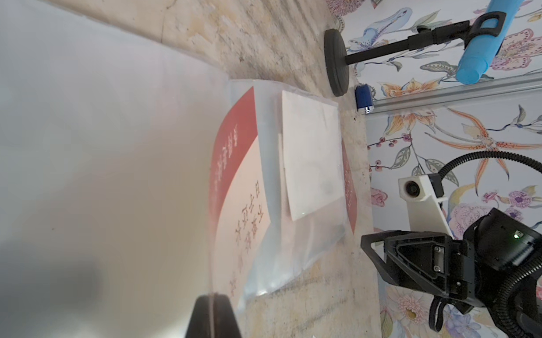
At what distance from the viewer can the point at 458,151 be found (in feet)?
2.909

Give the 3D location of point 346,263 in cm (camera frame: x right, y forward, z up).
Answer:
(11.4, 51.9, -14.0)

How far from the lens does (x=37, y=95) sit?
86mm

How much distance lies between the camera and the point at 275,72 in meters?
0.296

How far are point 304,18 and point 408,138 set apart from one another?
632 millimetres

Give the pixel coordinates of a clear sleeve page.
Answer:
(2, 119)

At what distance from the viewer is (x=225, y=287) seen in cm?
16.1

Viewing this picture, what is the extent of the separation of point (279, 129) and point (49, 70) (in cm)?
14.7

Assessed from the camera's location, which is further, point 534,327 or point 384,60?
point 384,60

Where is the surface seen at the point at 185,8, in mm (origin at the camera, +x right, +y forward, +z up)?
(-52, 168, 92)

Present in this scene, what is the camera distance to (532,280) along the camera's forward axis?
0.429 m

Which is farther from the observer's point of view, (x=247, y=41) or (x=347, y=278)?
(x=347, y=278)

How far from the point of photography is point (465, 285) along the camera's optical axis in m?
0.389

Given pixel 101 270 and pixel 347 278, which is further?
pixel 347 278

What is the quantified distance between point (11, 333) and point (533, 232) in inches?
20.53

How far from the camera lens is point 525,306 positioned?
1.391 ft

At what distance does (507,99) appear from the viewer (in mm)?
868

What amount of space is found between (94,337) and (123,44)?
0.377 ft
